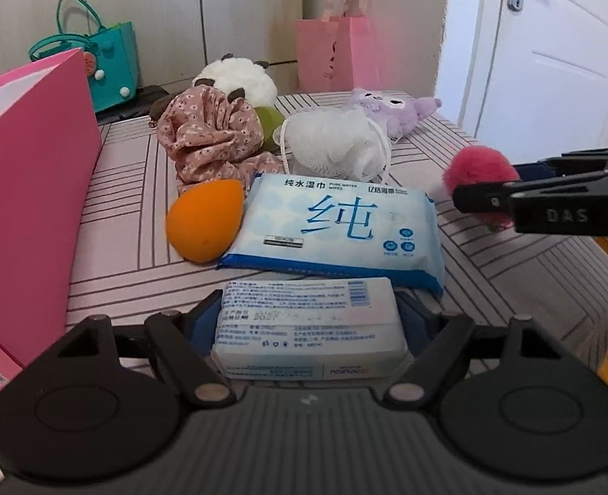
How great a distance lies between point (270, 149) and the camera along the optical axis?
10.57 inches

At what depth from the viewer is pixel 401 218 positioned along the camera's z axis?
193mm

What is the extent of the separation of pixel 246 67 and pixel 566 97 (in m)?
0.957

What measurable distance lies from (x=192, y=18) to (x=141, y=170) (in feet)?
2.756

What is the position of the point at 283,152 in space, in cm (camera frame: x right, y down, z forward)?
(-1.5, -6.7, 22.7)

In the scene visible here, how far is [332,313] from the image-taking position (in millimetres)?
135

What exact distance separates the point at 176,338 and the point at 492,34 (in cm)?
74.5

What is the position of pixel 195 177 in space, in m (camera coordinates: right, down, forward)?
(-0.070, -0.044, 0.203)

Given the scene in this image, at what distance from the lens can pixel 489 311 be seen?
6.54 inches

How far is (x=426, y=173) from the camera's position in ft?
0.877

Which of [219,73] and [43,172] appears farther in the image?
[219,73]

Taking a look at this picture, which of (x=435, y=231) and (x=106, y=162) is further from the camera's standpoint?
(x=106, y=162)

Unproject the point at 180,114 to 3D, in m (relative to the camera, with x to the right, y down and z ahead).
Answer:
(-0.080, -0.084, 0.191)

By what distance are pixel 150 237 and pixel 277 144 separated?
0.131 m

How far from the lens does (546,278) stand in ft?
0.593

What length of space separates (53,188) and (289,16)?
1063 mm

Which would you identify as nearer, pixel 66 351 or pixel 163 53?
pixel 66 351

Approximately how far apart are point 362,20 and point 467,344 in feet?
2.448

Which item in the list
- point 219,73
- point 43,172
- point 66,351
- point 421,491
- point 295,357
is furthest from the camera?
point 219,73

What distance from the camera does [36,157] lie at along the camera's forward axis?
0.139 metres

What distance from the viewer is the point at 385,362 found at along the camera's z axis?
4.91 inches

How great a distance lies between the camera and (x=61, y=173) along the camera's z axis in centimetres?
18.0

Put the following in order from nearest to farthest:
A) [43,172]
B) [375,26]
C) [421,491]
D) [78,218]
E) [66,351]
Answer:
1. [421,491]
2. [66,351]
3. [43,172]
4. [78,218]
5. [375,26]
